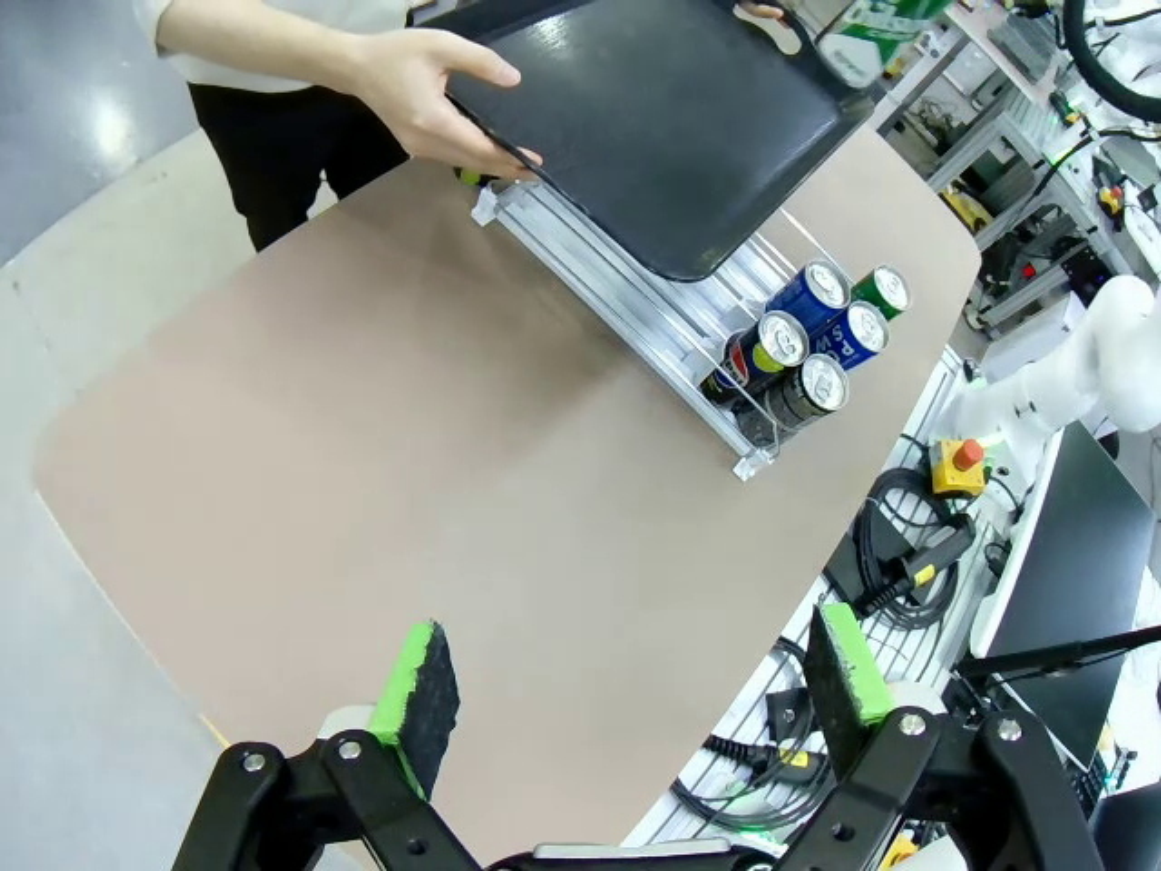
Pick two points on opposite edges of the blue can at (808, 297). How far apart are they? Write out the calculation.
Physical size ~ 4.7 cm
Endpoints: (793, 281), (829, 320)
Apparent size = sqrt((829 - 793)**2 + (320 - 281)**2) = 53 px
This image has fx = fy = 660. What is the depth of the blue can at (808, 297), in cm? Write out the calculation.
Distance = focal length * physical size / apparent size = 660 * 4.7 / 53 = 58.5 cm
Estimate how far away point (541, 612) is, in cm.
52.9
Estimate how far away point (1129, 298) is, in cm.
62.3
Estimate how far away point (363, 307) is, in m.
0.560
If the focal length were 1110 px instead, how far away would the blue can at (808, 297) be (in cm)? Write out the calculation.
Distance = focal length * physical size / apparent size = 1110 * 4.7 / 53 = 98.4 cm
